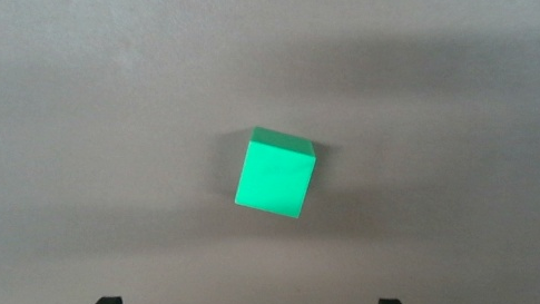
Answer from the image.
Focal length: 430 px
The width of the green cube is 33 mm.
